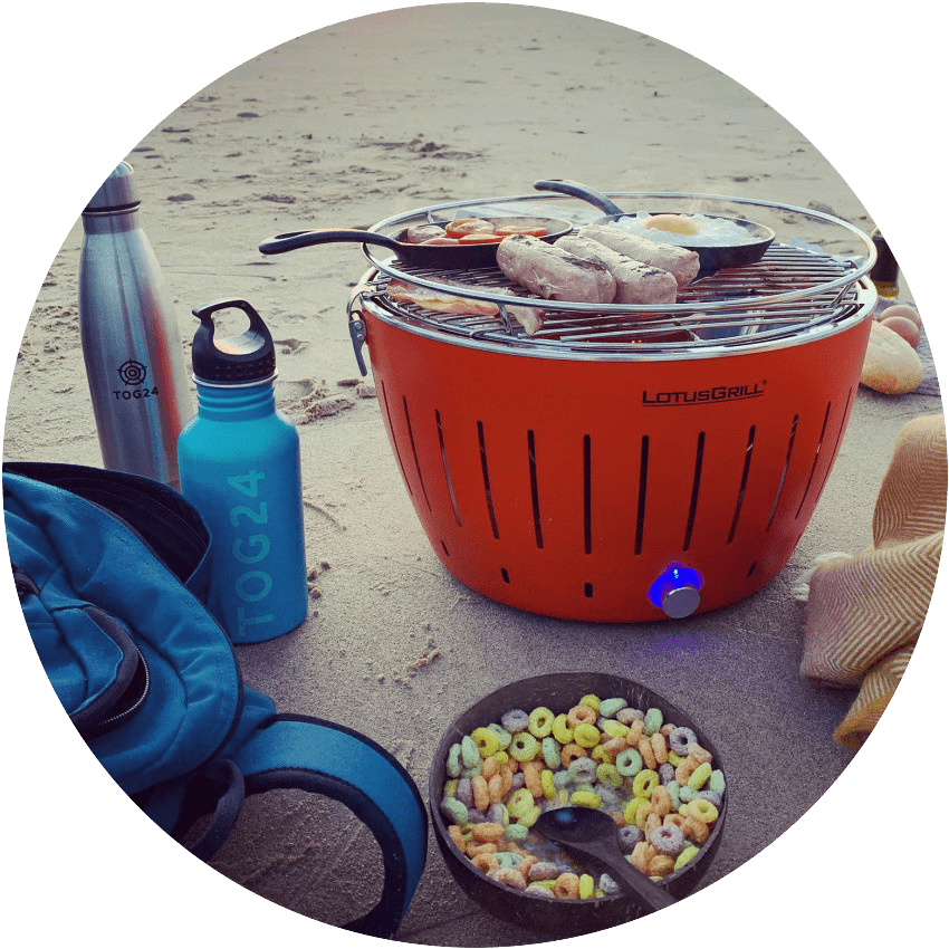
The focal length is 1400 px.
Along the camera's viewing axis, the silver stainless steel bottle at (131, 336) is 94.6 centimetres out.
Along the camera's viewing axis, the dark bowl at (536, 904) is 67.7 centimetres out.
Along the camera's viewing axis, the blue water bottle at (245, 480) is 85.0 centimetres out.
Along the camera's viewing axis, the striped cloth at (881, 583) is 83.9 centimetres out.
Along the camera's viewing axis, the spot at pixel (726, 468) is 83.1 centimetres out.
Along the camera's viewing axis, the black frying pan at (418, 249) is 88.3 centimetres out.
